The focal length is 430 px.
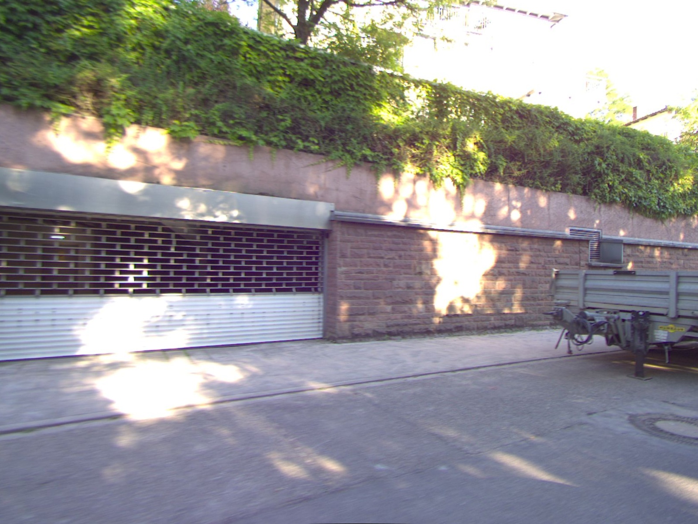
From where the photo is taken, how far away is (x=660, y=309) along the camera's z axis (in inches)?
234

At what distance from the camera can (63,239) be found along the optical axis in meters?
12.8

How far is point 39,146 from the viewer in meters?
6.55

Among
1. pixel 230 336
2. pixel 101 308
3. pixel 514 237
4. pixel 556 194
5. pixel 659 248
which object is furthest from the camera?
pixel 659 248

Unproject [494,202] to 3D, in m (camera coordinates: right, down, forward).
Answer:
(3.76, -1.46, 10.98)

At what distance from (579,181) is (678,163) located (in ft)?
16.9

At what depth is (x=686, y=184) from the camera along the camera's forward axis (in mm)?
14895

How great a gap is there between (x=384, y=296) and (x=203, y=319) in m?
3.45

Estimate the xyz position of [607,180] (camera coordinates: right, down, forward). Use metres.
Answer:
(7.85, -2.37, 12.83)

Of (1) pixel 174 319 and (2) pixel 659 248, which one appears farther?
(2) pixel 659 248

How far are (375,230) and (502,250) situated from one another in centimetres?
360

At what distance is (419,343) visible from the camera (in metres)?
8.15

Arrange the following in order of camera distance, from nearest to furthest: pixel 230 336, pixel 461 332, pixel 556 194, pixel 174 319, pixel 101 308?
pixel 101 308 → pixel 174 319 → pixel 230 336 → pixel 461 332 → pixel 556 194

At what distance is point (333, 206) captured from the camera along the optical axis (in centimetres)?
891

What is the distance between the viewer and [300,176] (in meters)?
8.58

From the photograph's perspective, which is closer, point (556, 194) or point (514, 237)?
point (514, 237)

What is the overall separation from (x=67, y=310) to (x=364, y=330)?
195 inches

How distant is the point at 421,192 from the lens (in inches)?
389

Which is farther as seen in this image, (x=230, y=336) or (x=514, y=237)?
(x=514, y=237)

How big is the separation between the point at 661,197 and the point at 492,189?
7432 mm

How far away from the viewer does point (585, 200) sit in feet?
41.5

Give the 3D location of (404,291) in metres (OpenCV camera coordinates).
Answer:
(1.16, 0.60, 8.92)

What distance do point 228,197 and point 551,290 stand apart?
5899mm
